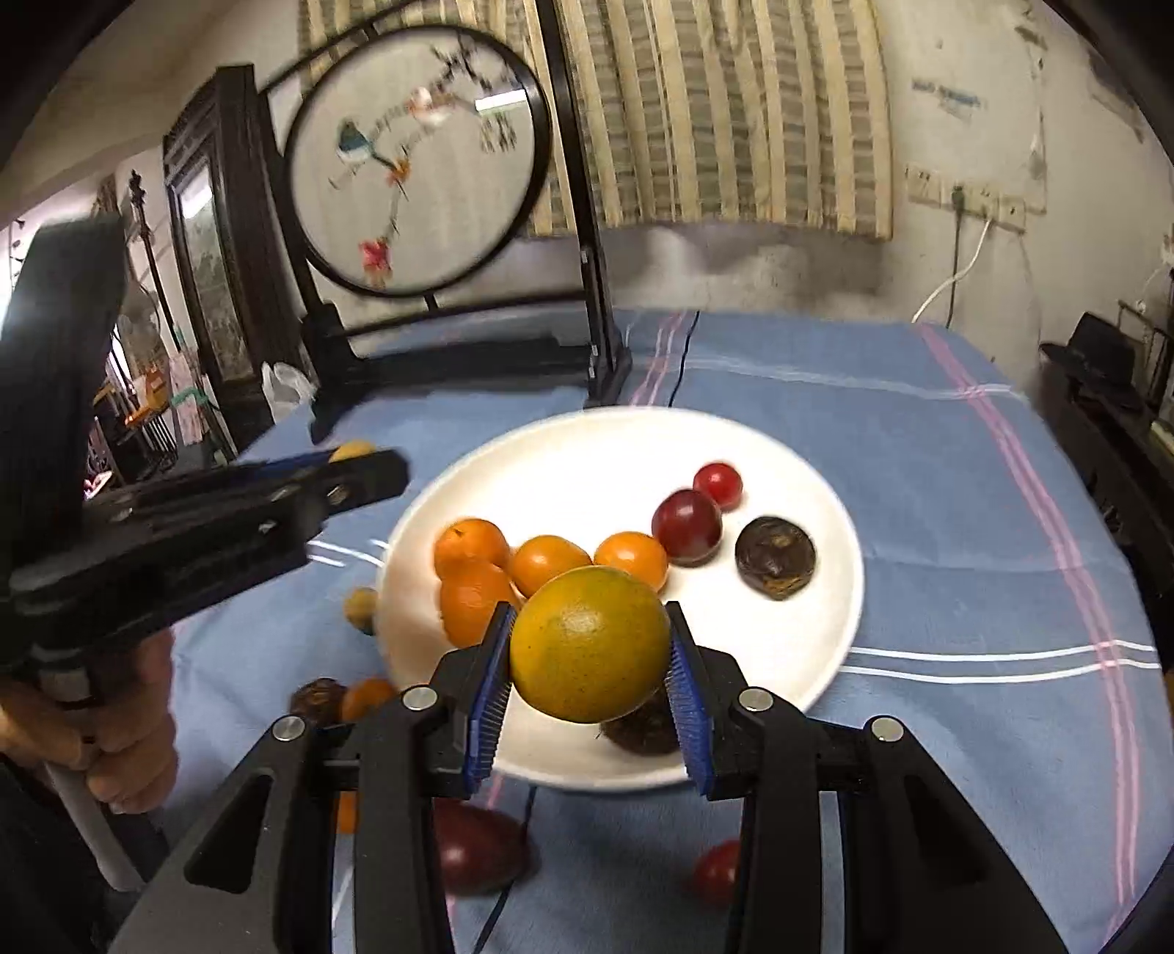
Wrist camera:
(1) Scanning this photo from top to bottom, which of the yellow fruit at x=588, y=643 or the red tomato at x=719, y=481 do you reach last?
Solution: the yellow fruit
(2) Assuming the yellow fruit at x=588, y=643 and the red tomato at x=719, y=481 were identical in real size, which would cover more pixels, the red tomato at x=719, y=481 or the yellow fruit at x=588, y=643?
Solution: the yellow fruit
(3) A curtain is lowered over the photo from its top edge. Which of the yellow fruit at x=588, y=643 or the red tomato at x=719, y=481 gets covered first?
Solution: the red tomato
